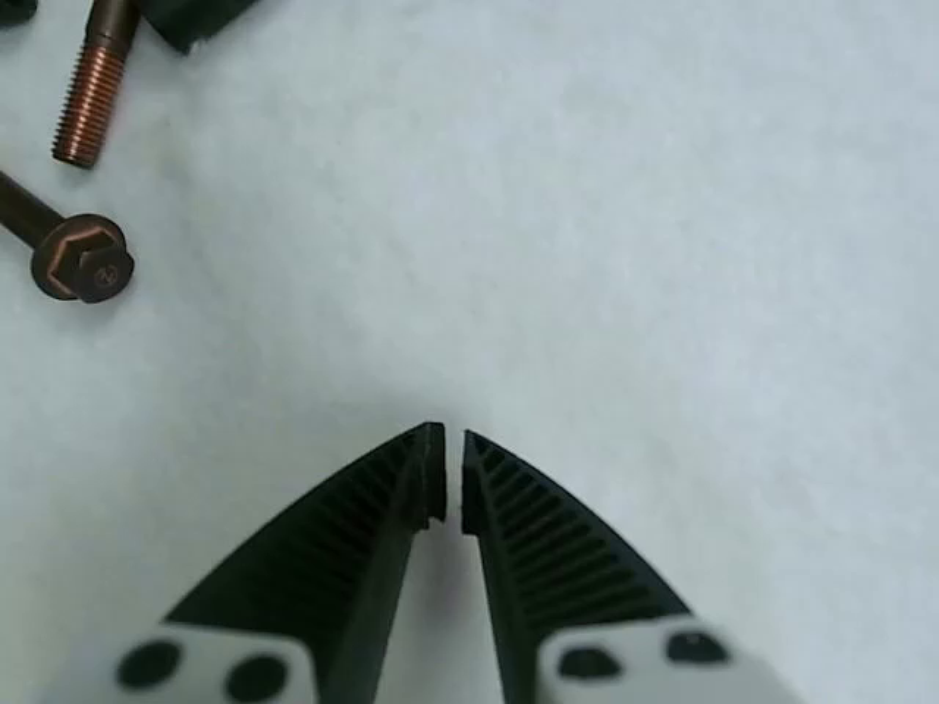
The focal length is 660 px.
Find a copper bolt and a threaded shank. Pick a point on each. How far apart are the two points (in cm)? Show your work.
Copper bolt: pixel (109, 30), depth ≈ 14.9 cm
Threaded shank: pixel (82, 123), depth ≈ 15.1 cm
Difference in the image plane ≈ 2.2 cm
Depth difference = 15.1 - 14.9 = 0.2 cm
Distance = sqrt(difference in the image plane^2 + depth difference^2) = sqrt(2.2^2 + 0.2^2) = 2.2 cm
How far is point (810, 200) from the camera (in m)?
0.131
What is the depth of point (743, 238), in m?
0.132
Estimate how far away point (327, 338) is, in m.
0.143
